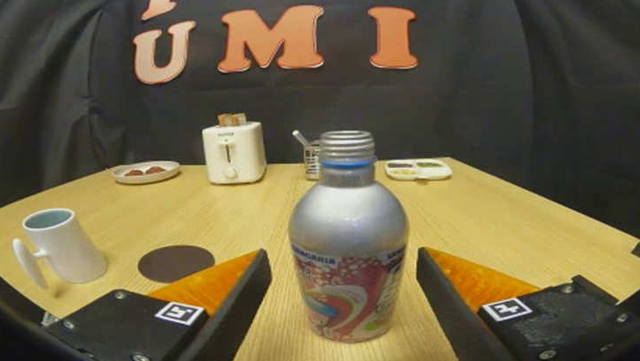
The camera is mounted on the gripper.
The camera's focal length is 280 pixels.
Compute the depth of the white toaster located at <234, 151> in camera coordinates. 687 millimetres
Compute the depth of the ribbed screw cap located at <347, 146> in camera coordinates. 148 millimetres
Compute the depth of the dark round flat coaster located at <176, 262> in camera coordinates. 315 millimetres
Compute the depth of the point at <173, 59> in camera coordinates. 938 millimetres
